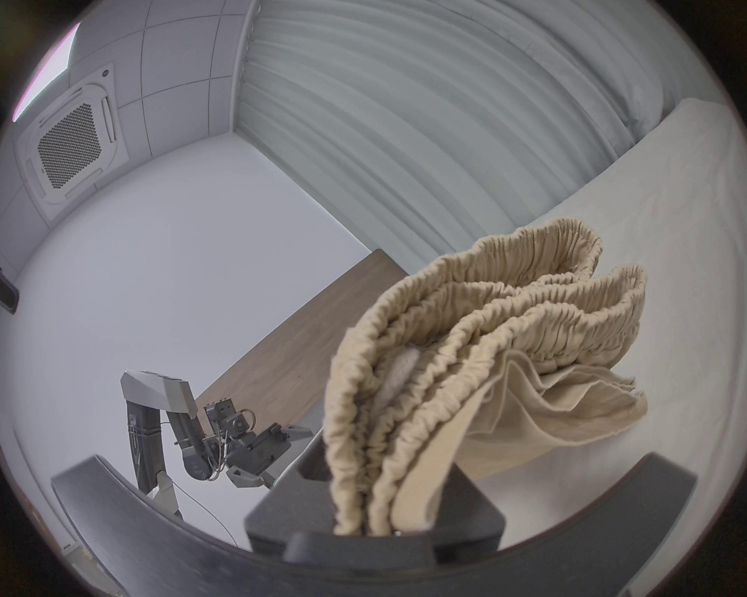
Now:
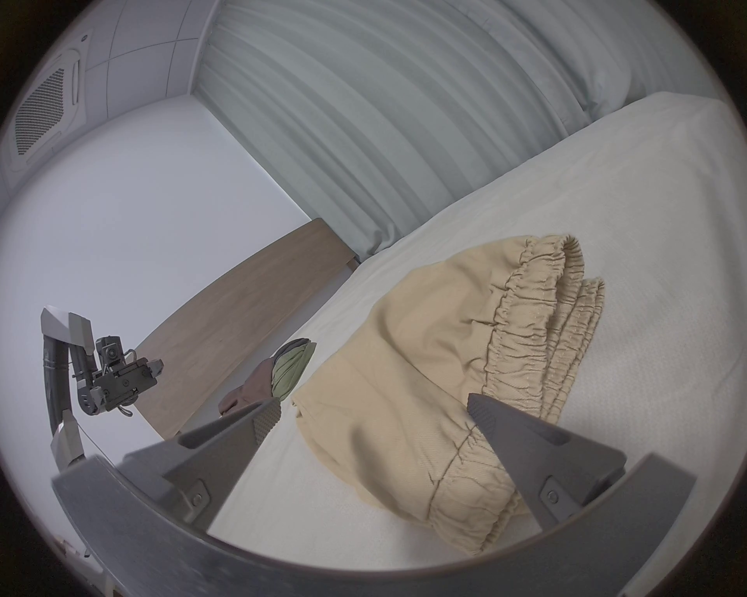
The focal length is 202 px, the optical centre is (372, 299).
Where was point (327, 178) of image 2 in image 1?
[386, 211]
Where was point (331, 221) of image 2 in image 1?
[391, 252]
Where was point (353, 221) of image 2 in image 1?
[414, 252]
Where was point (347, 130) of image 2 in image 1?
[403, 164]
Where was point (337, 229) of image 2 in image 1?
[398, 259]
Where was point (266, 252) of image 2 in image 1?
[334, 287]
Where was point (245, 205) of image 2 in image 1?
[307, 241]
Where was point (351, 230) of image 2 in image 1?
[412, 260]
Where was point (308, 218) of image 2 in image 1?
[368, 250]
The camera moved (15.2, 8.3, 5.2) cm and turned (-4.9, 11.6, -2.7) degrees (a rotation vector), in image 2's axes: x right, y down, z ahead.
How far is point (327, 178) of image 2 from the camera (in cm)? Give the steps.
In image 1: (386, 211)
Lens distortion: too large to triangulate
Depth ≈ 111.5 cm
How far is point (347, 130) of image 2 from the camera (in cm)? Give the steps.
In image 1: (403, 164)
Lens distortion: too large to triangulate
Depth ≈ 89.7 cm
